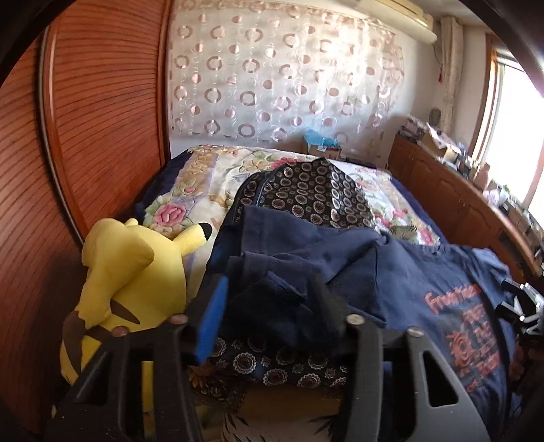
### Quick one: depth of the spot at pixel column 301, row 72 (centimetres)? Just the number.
134

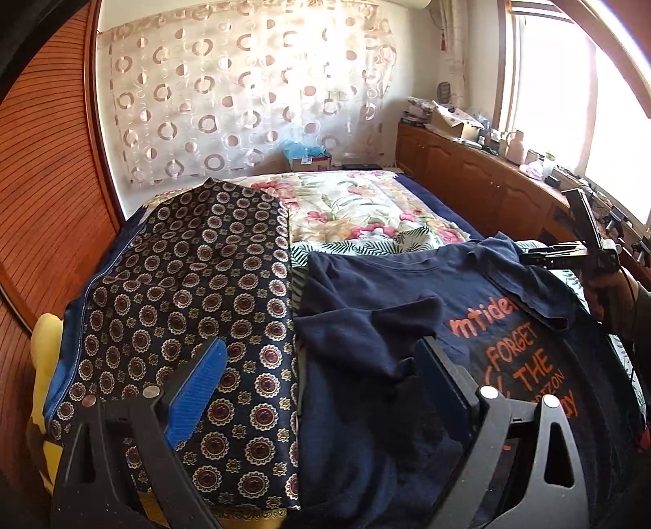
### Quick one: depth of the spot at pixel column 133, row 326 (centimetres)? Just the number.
13

